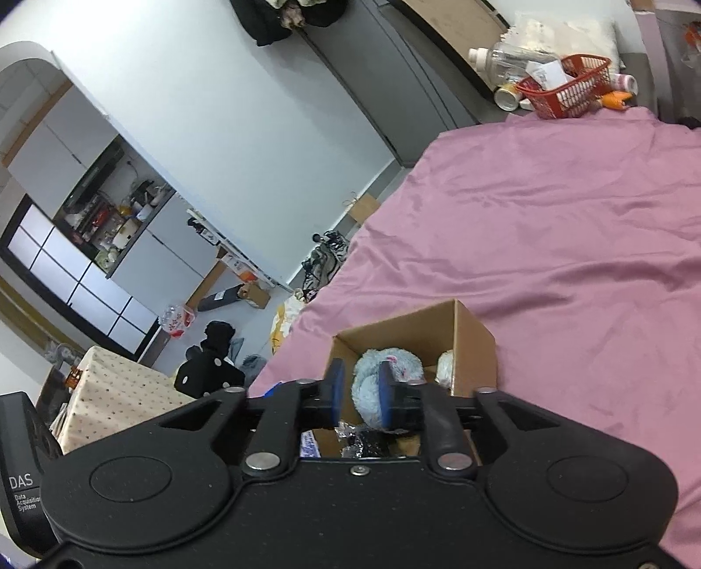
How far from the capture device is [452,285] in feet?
1.345

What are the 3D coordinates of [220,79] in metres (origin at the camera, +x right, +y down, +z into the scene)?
(-0.612, -0.923, 1.129)

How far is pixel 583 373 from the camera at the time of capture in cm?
24.2

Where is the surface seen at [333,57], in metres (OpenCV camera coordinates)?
(-0.131, -1.139, 1.318)

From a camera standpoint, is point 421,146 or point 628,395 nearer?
point 628,395

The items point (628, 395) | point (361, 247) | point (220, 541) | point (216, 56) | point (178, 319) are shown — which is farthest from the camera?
point (178, 319)

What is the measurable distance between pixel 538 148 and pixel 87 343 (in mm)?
3551

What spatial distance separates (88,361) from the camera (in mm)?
581

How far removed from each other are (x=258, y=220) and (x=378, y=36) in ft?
3.243

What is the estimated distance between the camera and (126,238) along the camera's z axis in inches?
81.16

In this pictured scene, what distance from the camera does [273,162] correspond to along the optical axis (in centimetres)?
140.3

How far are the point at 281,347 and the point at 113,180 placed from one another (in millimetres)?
2803

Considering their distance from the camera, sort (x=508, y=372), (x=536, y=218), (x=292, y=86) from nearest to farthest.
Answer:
(x=508, y=372), (x=536, y=218), (x=292, y=86)

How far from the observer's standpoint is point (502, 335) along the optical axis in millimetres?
329

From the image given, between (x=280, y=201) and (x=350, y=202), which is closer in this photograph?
(x=280, y=201)

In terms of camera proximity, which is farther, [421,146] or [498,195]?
[421,146]

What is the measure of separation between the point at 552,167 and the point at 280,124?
4.244 ft

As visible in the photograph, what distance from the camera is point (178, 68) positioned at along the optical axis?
100.1 cm

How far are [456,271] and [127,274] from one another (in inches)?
101.13

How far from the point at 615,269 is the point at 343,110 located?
1.582 m

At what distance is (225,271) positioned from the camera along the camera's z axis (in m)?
2.490

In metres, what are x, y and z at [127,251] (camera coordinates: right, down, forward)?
(-1.796, -0.295, 2.056)

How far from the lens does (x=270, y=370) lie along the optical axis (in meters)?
0.556
